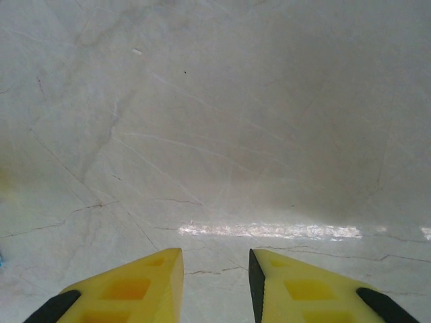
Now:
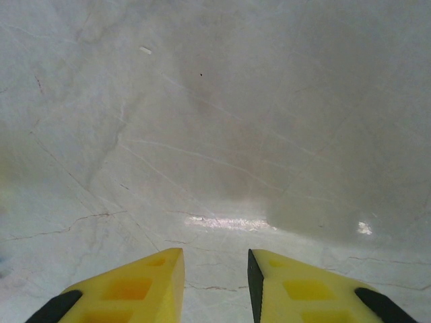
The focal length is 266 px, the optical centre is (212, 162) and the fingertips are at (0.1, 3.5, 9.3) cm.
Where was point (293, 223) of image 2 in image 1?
[269, 204]
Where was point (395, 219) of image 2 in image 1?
[354, 195]
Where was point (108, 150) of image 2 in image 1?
[102, 143]
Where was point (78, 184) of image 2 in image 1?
[74, 177]
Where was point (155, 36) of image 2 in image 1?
[145, 39]
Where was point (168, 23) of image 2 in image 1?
[157, 28]
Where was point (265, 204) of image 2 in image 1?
[243, 187]
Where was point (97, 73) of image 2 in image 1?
[93, 72]
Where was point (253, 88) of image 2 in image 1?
[229, 83]
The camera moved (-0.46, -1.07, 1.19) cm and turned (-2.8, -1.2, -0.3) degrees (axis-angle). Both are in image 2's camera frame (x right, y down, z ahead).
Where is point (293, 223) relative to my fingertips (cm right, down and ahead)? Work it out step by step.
In image 1: (269, 204)
Lens distortion: small
With the camera's turn undone = (269, 204) rotated by (2.8, 1.2, 0.3) degrees = (274, 191)
Shift in y = 191 - 223 = -32 px
Pixels from centre = 191 - 162 = 29 px
Depth = (focal length * move down - pixels from centre * move ahead) / shift = (266 * (-1.07) - 29 * 1.19) / (-32) = (-284.62 - 34.51) / (-32) = -319.13 / (-32) = 10.0 cm
Right of the camera = (x - centre x) * depth / focal length = (293 - 212) * 10.0 / 266 = 3.0 cm
Down from the camera = (y - centre y) * depth / focal length = (223 - 162) * 10.0 / 266 = 2.3 cm
Offset = (right, down, depth) - fingertips = (3.0, 2.3, 10.0) - (0.1, 3.5, 9.3) = (2.9, -1.2, 0.7) cm
Between the fingers? maybe
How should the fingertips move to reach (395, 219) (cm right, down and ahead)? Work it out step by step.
In image 1: (354, 195)
Lens distortion: small
With the camera's turn undone = (354, 195) rotated by (2.8, 1.2, 0.3) degrees = (360, 183)
Shift in y = 183 - 219 = -36 px
Pixels from centre = 183 - 162 = 21 px
Depth = (focal length * move down - pixels from centre * move ahead) / shift = (266 * (-1.07) - 21 * 1.19) / (-36) = (-284.62 - 24.99) / (-36) = -309.61 / (-36) = 8.6 cm
Right of the camera = (x - centre x) * depth / focal length = (395 - 212) * 8.6 / 266 = 5.9 cm
Down from the camera = (y - centre y) * depth / focal length = (219 - 162) * 8.6 / 266 = 1.8 cm
Offset = (right, down, depth) - fingertips = (5.9, 1.8, 8.6) - (0.1, 3.5, 9.3) = (5.8, -1.7, -0.7) cm
Between the fingers? no
